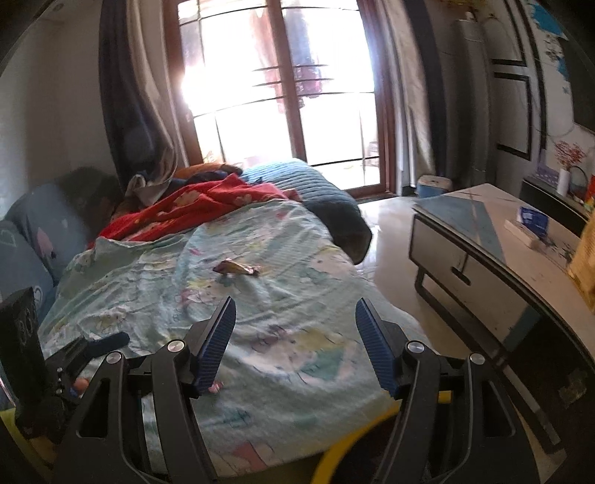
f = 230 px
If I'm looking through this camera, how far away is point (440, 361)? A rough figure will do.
0.06 m.
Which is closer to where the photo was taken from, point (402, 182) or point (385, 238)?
Point (385, 238).
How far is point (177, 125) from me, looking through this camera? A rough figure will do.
1.31 m.
